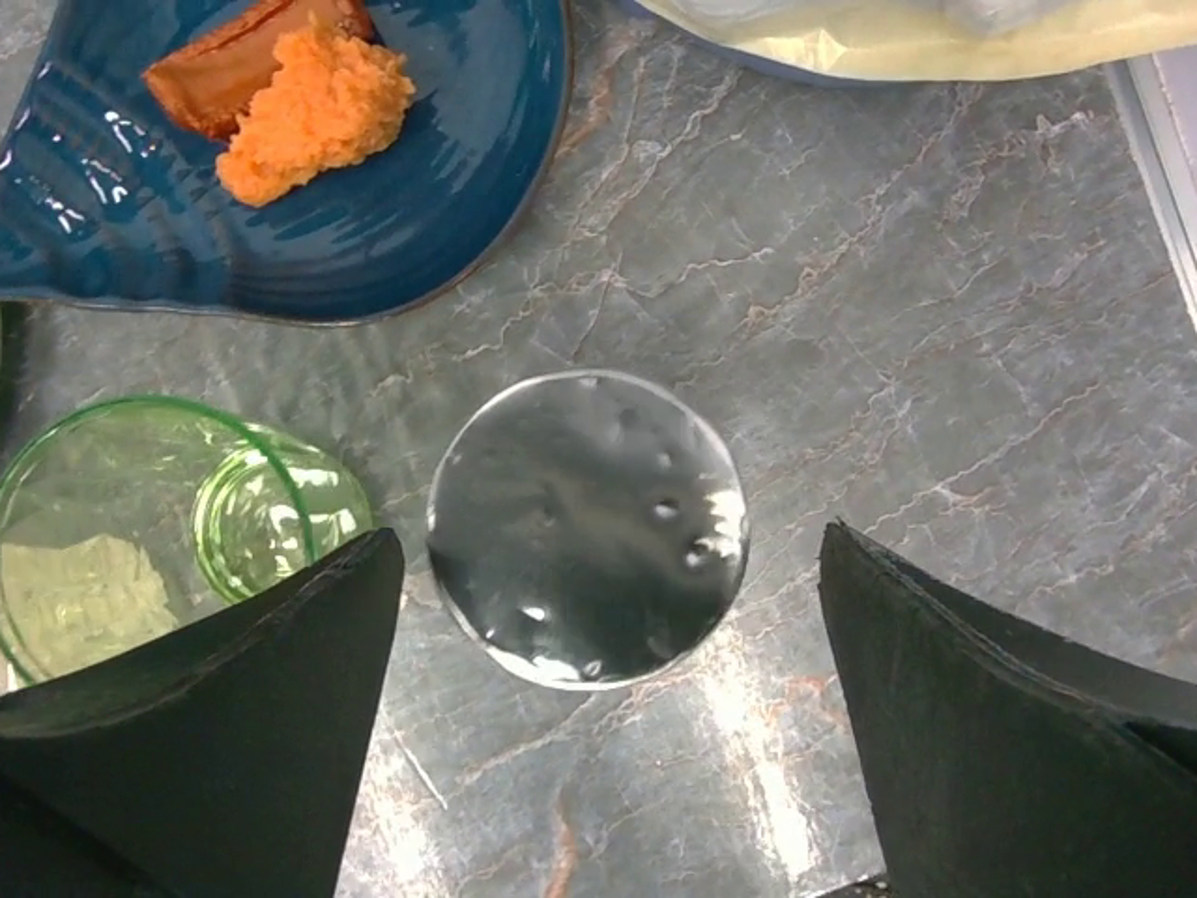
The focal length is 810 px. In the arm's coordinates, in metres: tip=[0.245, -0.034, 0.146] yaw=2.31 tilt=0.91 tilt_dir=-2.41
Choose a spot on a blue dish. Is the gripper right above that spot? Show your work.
Blue dish: at (115, 229)
Spot straight below the gripper: (607, 544)
Error right in the picture ≈ -0.167 m
Error up in the picture ≈ 0.097 m
Picture right, in the arm's axes = (cos(yaw), sin(yaw)) = (cos(2.31), sin(2.31)) = (-0.674, 0.739)
Picture up, in the arm's axes = (-sin(yaw), cos(yaw)) = (-0.739, -0.674)
Move = error right × picture right + error up × picture up = -0.167 × (-0.674, 0.739) + 0.097 × (-0.739, -0.674) = (0.041, -0.189) m
New position = tip + move = (0.245, -0.034) + (0.041, -0.189) = (0.286, -0.223) m
Length of the move = √(0.041² + (-0.189)²) = 0.193 m
Lined up (within 0.02 m)? 0.193 ≥ 0.02, so no
